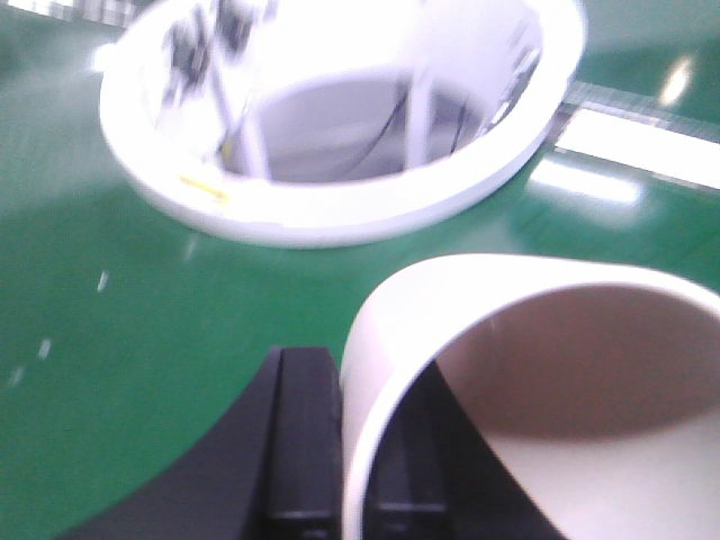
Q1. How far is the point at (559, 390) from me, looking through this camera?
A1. about 16.0 centimeters

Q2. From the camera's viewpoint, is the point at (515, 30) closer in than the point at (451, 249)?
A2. no

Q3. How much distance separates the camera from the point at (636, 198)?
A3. about 56.3 centimeters

